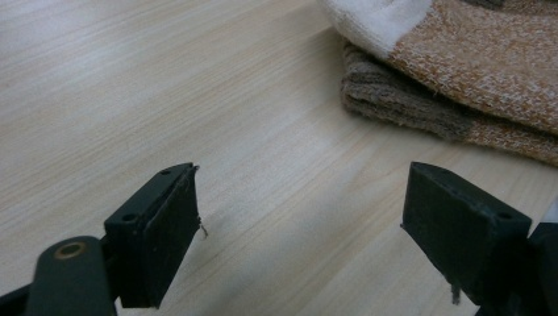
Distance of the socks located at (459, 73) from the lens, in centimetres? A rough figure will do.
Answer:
Roughly 13 cm from the viewpoint.
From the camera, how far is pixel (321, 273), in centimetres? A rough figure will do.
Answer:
11 cm or so.
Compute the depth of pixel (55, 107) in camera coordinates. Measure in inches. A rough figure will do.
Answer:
The camera is 5 in from pixel (55, 107).
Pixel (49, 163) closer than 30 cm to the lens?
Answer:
yes
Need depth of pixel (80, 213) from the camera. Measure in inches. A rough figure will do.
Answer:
The camera is 4 in from pixel (80, 213).
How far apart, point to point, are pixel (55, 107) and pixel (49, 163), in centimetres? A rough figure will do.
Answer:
Looks like 3 cm.
